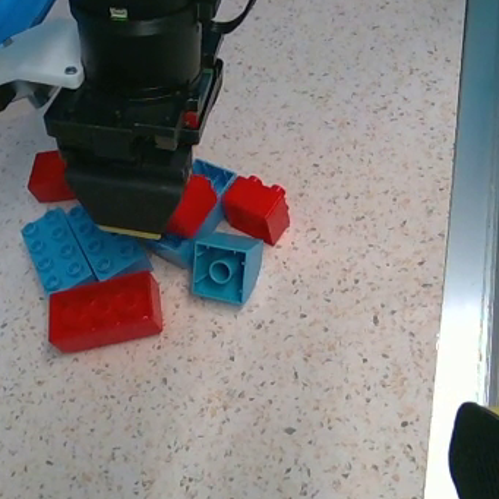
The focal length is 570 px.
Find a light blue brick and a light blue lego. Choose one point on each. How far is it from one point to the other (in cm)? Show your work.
Light blue brick: pixel (116, 255), depth ≈ 34.9 cm
Light blue lego: pixel (226, 259), depth ≈ 31.8 cm
Difference in the image plane ≈ 6.4 cm
Depth difference = 34.9 - 31.8 = 3.1 cm
Total distance = sqrt(difference in the image plane^2 + depth difference^2) = sqrt(6.4^2 + 3.1^2) = 7.1 cm
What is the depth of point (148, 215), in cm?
28.7
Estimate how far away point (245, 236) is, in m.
0.332
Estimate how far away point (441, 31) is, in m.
0.392
